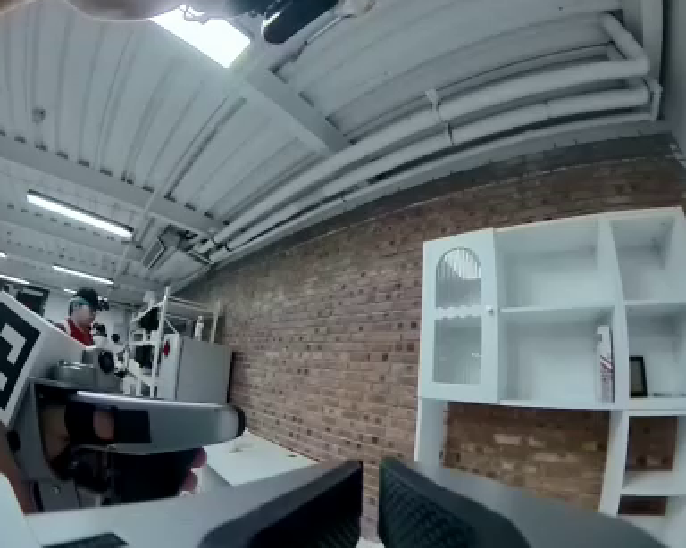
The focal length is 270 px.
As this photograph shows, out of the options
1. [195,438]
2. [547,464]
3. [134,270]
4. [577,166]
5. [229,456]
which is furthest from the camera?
[134,270]

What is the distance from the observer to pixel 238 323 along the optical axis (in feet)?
8.764

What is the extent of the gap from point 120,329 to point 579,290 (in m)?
6.361

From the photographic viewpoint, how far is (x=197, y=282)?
3.978 m

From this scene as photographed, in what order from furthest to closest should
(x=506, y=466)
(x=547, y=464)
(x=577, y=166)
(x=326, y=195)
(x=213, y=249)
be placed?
(x=213, y=249)
(x=326, y=195)
(x=577, y=166)
(x=506, y=466)
(x=547, y=464)

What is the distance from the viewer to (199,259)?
3225 millimetres

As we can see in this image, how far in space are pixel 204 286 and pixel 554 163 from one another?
159.35 inches

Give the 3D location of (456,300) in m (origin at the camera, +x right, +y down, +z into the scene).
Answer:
(0.429, 0.093, 0.968)

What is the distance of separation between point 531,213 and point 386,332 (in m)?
1.003

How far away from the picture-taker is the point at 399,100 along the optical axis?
1581 mm

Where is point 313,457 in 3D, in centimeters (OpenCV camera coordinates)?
(-21.3, 118.0, 150.2)

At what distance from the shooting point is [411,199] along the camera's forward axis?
173.9 cm

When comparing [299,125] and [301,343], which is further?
[301,343]

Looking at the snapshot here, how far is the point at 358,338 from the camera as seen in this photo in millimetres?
1617

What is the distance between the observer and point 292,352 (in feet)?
6.473

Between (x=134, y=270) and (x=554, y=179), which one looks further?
(x=134, y=270)

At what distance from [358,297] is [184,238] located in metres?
2.793

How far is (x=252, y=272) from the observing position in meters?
2.801

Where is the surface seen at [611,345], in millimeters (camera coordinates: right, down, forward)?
(859, 192, 609)

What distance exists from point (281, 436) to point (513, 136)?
2408 mm

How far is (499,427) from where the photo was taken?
3.029 ft

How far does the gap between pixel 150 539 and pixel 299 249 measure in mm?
2377

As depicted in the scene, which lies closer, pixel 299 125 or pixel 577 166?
pixel 577 166
